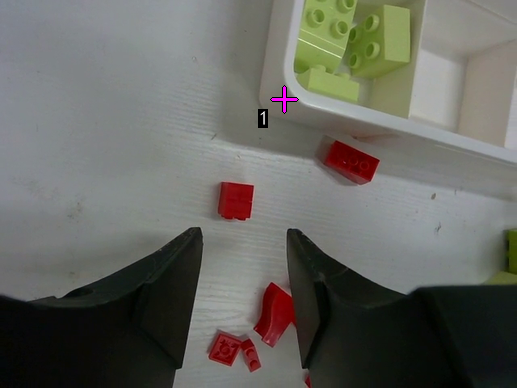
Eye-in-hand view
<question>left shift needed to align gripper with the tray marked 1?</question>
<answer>nope</answer>
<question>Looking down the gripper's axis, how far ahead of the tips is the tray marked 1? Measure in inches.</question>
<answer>about 1.9 in</answer>
